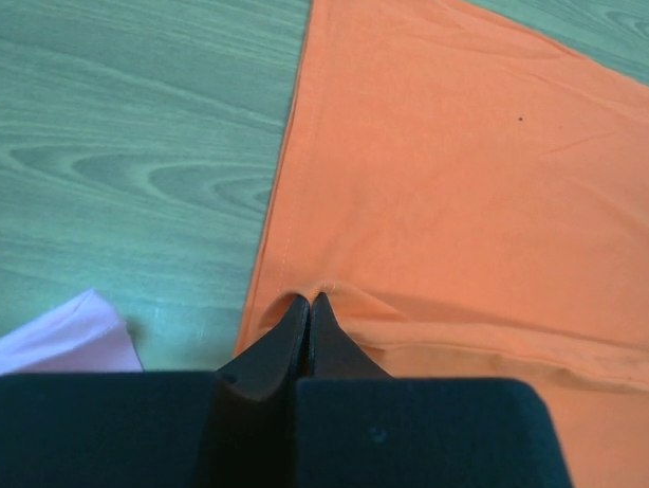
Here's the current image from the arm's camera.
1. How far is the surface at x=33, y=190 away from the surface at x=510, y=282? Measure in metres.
Around 0.277m
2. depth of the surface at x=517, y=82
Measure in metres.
Around 0.319m
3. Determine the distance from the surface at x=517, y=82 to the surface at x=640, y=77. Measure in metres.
Around 0.146m
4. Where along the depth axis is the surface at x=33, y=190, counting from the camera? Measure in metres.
Around 0.201m
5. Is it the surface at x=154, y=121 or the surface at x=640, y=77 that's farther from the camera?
The surface at x=640, y=77
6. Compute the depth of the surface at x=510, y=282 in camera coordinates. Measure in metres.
Around 0.269m
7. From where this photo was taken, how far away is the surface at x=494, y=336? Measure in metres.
Around 0.254m
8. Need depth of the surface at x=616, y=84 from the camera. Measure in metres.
Around 0.354m
